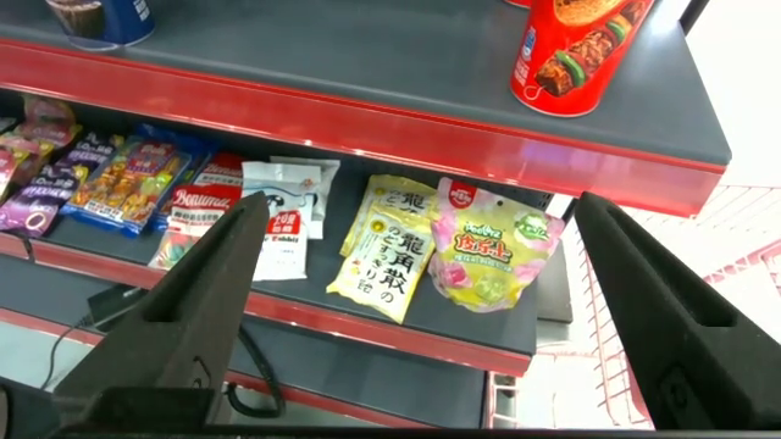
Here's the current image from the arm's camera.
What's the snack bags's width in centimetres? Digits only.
11.9
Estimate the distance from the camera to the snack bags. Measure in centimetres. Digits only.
67.0
